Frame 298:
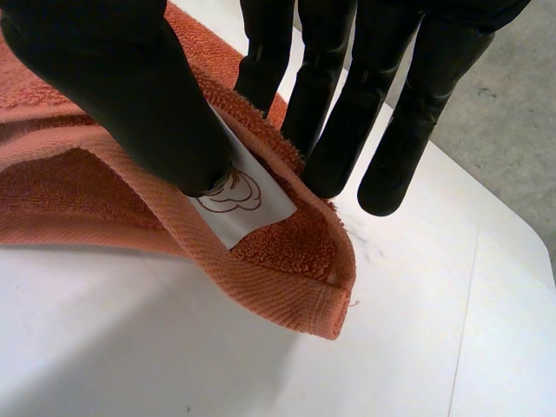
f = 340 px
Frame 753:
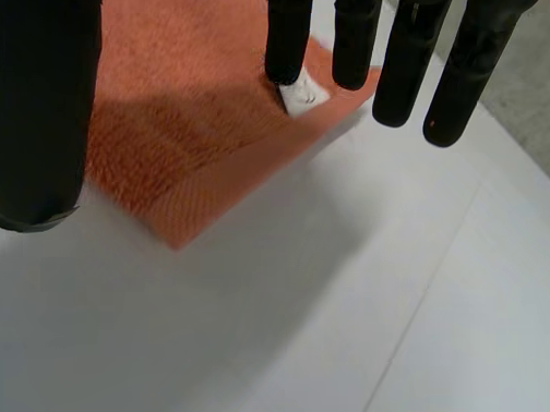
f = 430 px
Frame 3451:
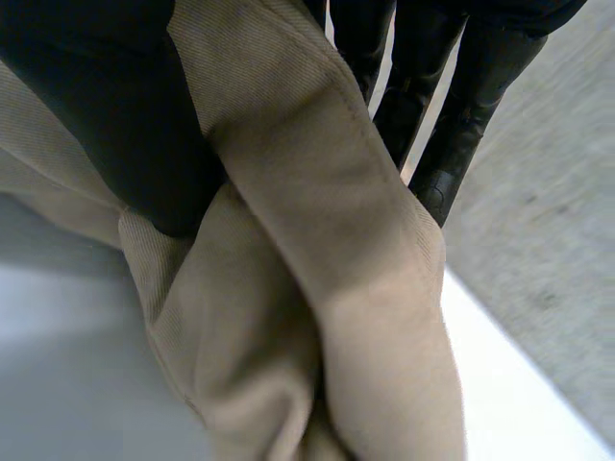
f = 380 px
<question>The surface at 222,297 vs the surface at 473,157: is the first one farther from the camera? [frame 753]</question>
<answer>No.</answer>
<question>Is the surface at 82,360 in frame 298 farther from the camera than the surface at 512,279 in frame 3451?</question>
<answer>No.</answer>
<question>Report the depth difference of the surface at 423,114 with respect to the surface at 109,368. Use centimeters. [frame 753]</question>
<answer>25.6</answer>
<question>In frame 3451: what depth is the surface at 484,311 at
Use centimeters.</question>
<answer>53.8</answer>
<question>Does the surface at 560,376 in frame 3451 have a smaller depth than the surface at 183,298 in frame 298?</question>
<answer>No.</answer>
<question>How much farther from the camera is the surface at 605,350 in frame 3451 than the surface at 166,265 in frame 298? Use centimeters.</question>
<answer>28.5</answer>
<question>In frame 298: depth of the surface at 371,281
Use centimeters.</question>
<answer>25.7</answer>
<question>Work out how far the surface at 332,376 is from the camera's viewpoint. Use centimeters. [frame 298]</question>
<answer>18.8</answer>
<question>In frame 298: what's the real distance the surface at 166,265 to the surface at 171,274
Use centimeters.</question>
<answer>0.6</answer>
